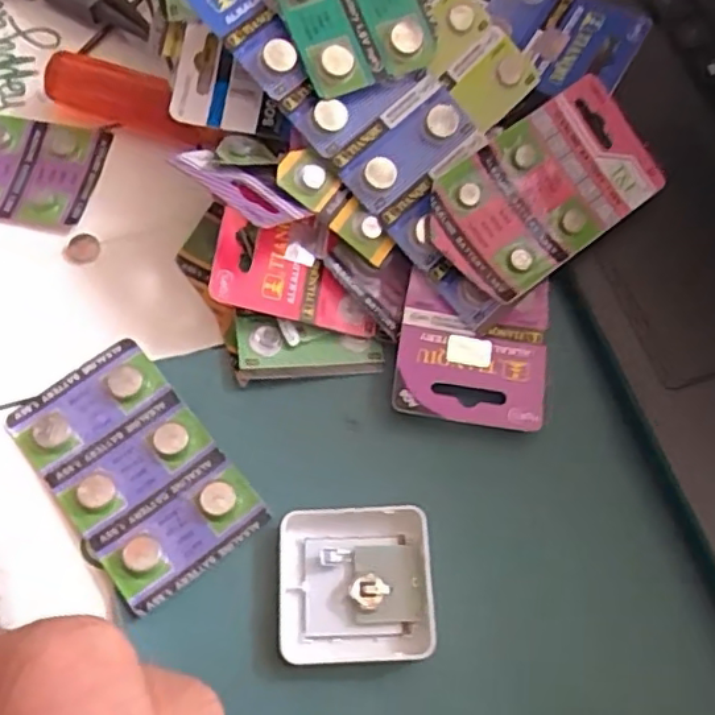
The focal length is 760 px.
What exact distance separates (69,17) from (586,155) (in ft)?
0.754

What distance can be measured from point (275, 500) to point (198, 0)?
17.0cm

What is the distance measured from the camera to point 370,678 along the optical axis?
0.751 ft

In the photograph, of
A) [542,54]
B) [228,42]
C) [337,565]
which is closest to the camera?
[337,565]

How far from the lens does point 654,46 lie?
0.303m

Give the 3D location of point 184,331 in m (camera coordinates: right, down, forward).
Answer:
(-0.063, -0.009, 0.273)

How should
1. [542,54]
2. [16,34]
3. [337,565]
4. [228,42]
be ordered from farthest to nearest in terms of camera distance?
[16,34]
[542,54]
[228,42]
[337,565]

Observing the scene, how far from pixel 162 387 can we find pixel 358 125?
112mm

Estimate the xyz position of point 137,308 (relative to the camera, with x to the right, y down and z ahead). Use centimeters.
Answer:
(-8.1, -1.8, 28.0)

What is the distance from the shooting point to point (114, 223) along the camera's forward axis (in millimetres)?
291

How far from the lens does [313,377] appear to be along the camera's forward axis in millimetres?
265

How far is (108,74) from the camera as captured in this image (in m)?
0.297

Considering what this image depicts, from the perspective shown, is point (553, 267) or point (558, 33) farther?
point (558, 33)

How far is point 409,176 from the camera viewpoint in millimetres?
263

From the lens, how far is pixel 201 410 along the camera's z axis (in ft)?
0.845

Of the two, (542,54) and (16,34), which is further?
(16,34)

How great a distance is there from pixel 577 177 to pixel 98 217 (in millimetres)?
180

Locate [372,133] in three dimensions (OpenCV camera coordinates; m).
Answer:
(0.005, -0.078, 0.263)

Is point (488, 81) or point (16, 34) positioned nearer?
point (488, 81)

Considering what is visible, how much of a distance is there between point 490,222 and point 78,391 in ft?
0.499

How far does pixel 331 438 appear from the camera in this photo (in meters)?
0.258

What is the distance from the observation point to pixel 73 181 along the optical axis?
11.83 inches

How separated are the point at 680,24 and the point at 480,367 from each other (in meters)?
0.172
